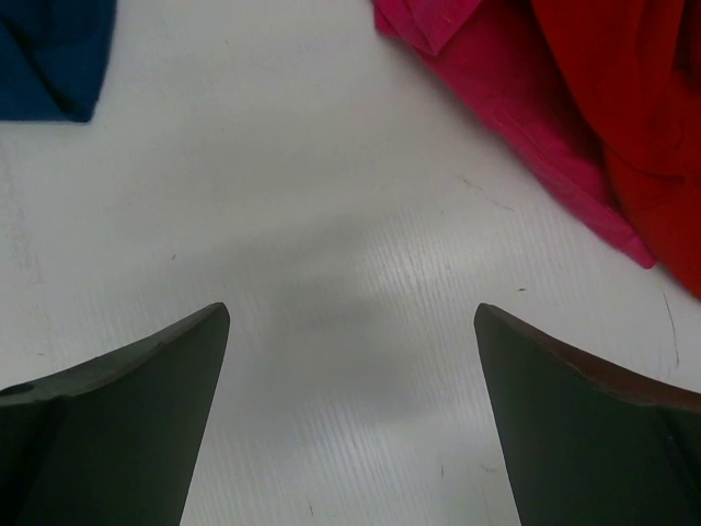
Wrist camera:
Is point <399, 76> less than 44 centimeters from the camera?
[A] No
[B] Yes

B

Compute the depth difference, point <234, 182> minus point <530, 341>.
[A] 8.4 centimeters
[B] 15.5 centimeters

B

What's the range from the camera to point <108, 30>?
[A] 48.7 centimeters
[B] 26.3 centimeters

B

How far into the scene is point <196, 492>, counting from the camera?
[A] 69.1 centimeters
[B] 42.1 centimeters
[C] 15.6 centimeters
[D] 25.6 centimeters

D

